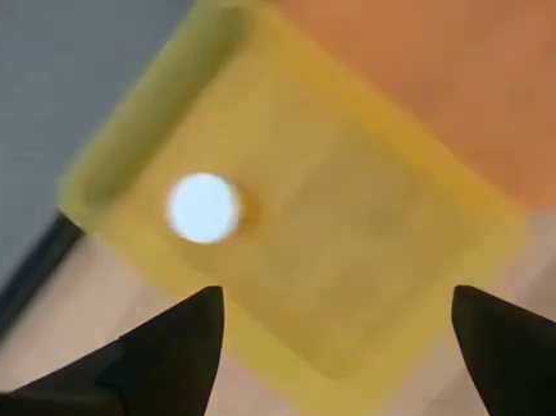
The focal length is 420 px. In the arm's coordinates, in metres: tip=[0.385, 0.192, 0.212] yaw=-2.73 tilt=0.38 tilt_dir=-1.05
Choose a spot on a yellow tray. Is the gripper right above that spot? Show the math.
Yellow tray: at (313, 243)
Going straight down, the gripper lands at: (329, 266)
Error right in the image ≈ -0.012 m
Error up in the image ≈ 0.018 m
Image right, in the arm's axes = (cos(yaw), sin(yaw)) = (cos(-2.73), sin(-2.73)) = (-0.916, -0.400)
Image up, in the arm's axes = (-sin(yaw), cos(yaw)) = (0.400, -0.916)
Move = error right × image right + error up × image up = -0.012 × (-0.916, -0.400) + 0.018 × (0.400, -0.916) = (0.018, -0.012) m
Target = tip + move = (0.385, 0.192) + (0.018, -0.012) = (0.403, 0.180) m
Length of the move = √(0.018² + (-0.012)²) = 0.022 m
Lined up (within 0.02 m)? 0.022 ≥ 0.02, so no
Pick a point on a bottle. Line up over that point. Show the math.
Bottle: at (205, 209)
Going straight down, the gripper lands at: (329, 266)
Error right in the image ≈ -0.079 m
Error up in the image ≈ 0.040 m
Image right, in the arm's axes = (cos(yaw), sin(yaw)) = (cos(-2.73), sin(-2.73)) = (-0.916, -0.400)
Image up, in the arm's axes = (-sin(yaw), cos(yaw)) = (0.400, -0.916)
Move = error right × image right + error up × image up = -0.079 × (-0.916, -0.400) + 0.040 × (0.400, -0.916) = (0.088, -0.005) m
Target = tip + move = (0.385, 0.192) + (0.088, -0.005) = (0.473, 0.187) m
Length of the move = √(0.088² + (-0.005)²) = 0.088 m
Already lined up (within 0.02 m)? 0.088 ≥ 0.02, so no
